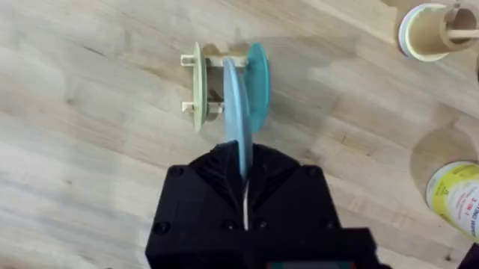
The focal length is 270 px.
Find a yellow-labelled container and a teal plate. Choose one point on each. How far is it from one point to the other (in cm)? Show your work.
Yellow-labelled container: pixel (456, 198), depth ~ 41.6 cm
Teal plate: pixel (259, 78), depth ~ 33.5 cm
Offset in the image plane ~ 34.8 cm
Depth offset = 41.6 - 33.5 = 8.1 cm
Total distance = sqrt(offset in the image plane**2 + depth offset**2) = sqrt(34.8**2 + 8.1**2) = 35.7 cm
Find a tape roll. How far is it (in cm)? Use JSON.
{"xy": [426, 30], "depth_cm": 36.7}
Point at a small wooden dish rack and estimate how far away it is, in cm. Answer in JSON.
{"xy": [213, 57], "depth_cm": 39.4}
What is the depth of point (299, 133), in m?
0.442
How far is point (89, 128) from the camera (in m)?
0.419
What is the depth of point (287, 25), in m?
0.403
